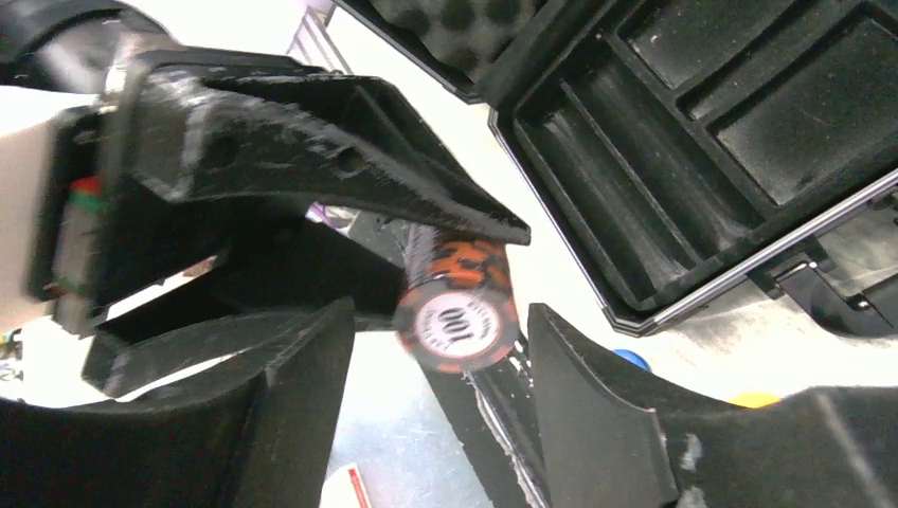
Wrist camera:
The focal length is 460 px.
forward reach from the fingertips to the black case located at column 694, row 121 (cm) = 17.1
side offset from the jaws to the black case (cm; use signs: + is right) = 15.7
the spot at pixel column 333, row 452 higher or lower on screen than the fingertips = lower
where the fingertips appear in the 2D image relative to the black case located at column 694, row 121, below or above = below
